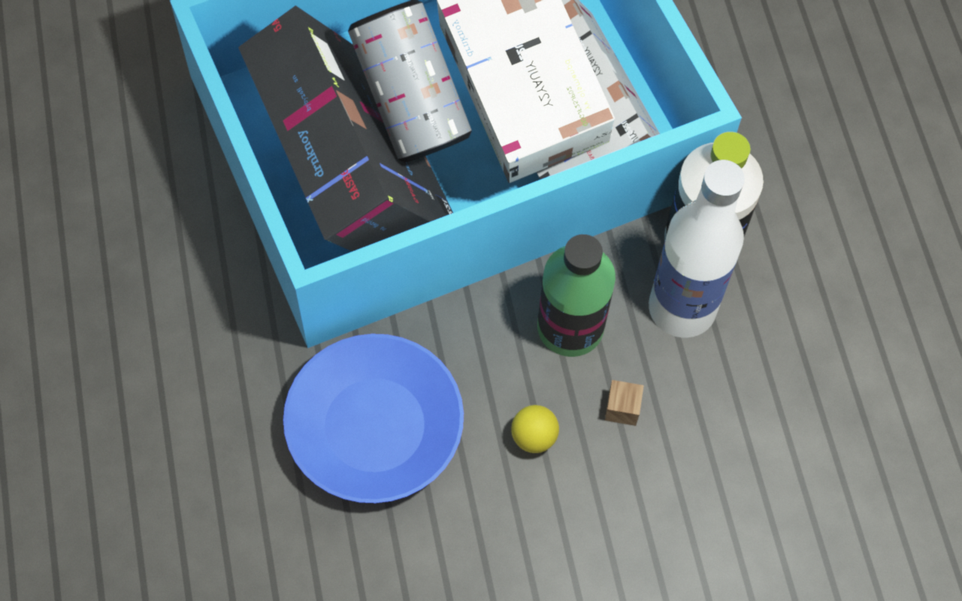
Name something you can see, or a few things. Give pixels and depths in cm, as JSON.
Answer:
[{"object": "box", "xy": [337, 134], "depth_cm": 127.7}, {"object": "plate", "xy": [373, 418], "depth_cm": 133.5}]

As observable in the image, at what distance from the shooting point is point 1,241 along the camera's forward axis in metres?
1.402

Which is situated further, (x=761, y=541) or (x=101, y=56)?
(x=101, y=56)

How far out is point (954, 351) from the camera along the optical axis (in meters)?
1.375

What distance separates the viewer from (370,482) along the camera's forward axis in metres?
1.305

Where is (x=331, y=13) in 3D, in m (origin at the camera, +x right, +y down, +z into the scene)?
(-0.138, -0.265, 1.463)

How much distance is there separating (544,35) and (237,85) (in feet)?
1.070

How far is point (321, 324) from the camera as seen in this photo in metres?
1.335

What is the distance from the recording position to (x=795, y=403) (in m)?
1.352

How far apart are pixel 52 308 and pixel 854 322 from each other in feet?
2.292

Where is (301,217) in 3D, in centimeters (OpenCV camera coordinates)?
(-16.0, -7.4, 141.5)

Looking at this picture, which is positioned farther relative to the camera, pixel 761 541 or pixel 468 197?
pixel 468 197

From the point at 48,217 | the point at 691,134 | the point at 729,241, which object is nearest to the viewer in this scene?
the point at 729,241

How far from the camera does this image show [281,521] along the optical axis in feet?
4.266

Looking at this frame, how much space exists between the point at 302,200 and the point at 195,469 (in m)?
0.264

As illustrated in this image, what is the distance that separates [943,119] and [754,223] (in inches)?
8.46

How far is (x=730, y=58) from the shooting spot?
1497 mm

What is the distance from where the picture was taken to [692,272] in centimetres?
126.2
